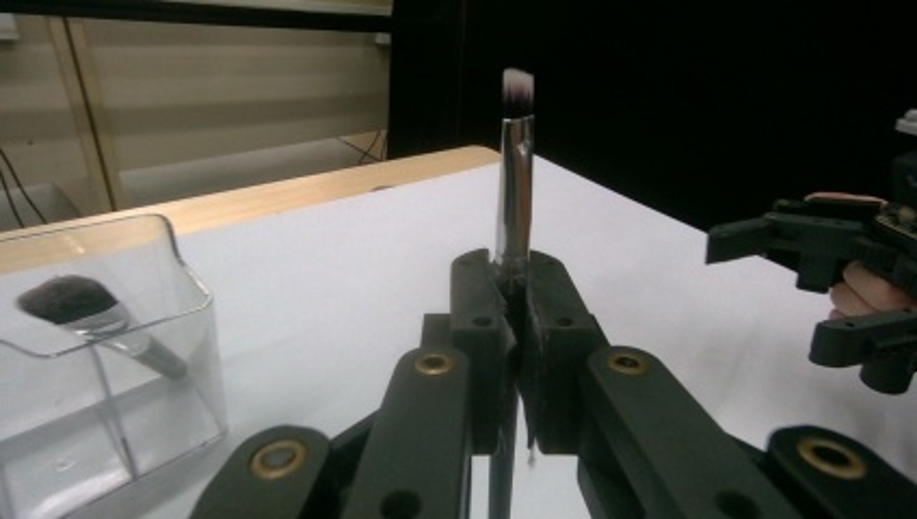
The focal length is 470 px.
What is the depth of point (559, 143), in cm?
126.9
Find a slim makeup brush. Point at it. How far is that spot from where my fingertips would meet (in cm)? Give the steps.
Where the fingertips would meet: pixel (499, 290), depth ≈ 11.4 cm
Slim makeup brush: pixel (517, 135), depth ≈ 8.5 cm
Forward = object depth - fingertip depth = 8.5 - 11.4 = -2.9 cm
Right of the fingertips ≈ 0.1 cm
Down from the fingertips ≈ -3.0 cm
Straight-line distance = √(forward² + right² + down²) = √((-2.9)² + 0.1² + (-3.0)²) = 4.2 cm
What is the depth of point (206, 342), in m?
0.202
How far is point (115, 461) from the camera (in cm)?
19.8
